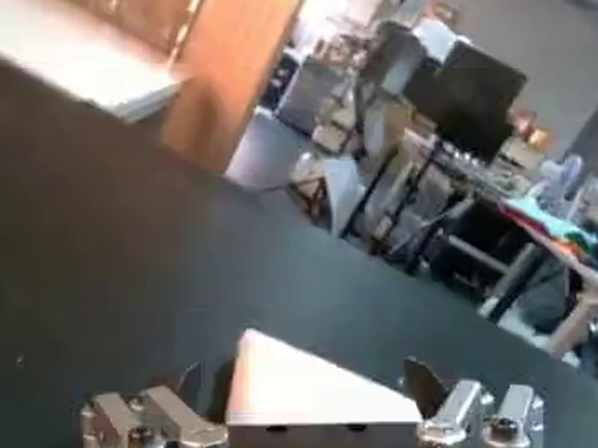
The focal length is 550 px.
Measure how far point column 495, row 382 and point column 543, row 300 are from each other.
(a) 110 cm
(b) 67 cm
(c) 295 cm
(d) 180 cm
c
Measure how far point column 493, row 127 and point column 405, row 99 are from each other.
(a) 98 cm
(b) 24 cm
(c) 48 cm
a
Measure how far point column 189, row 255 and point column 397, row 170 are from each other.
(a) 182 cm
(b) 342 cm
b
Work out how far point column 397, row 170 is from the camera's viewpoint.
(a) 371 cm
(b) 231 cm
(c) 144 cm
a
Point column 405, row 99 is it farther from camera than point column 10, row 62?
(a) No
(b) Yes
b
Is distance camera to point column 493, row 127 smaller than 500 cm?
(a) No
(b) Yes
b
